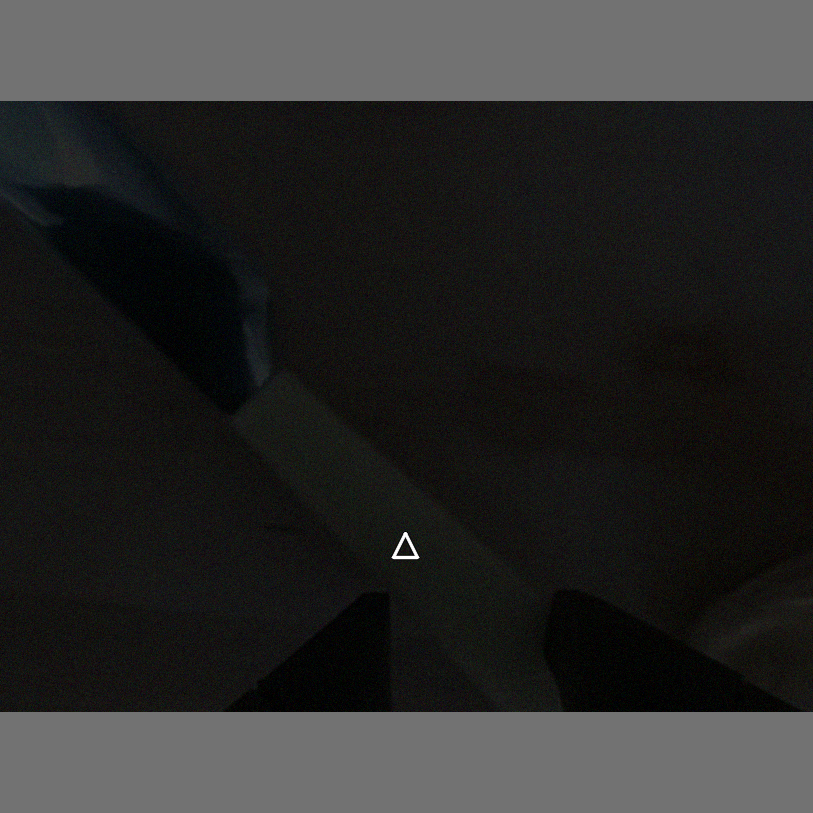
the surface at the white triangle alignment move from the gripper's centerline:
left by 0.009 m, up by 0.012 m
